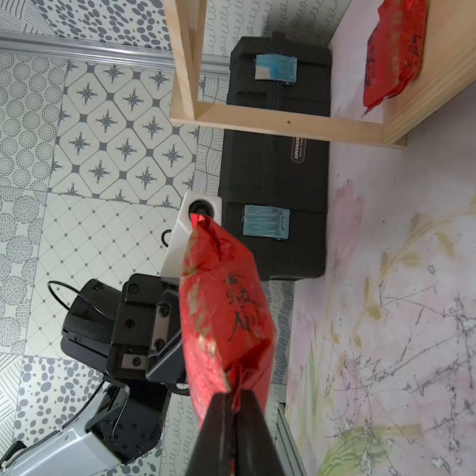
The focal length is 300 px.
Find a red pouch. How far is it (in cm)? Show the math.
Location: (395, 44)
Edges: (368, 39), (423, 46)
Size in the image = sqrt((423 - 368)**2 + (46 - 39)**2) = 55 px
Real size ~ 4.9 cm
Distance from the camera = focal length * real size / size in the image = 300 * 4.9 / 55 = 26.7 cm
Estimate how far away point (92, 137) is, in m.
0.725
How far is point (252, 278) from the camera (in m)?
0.111
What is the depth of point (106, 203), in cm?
71.6
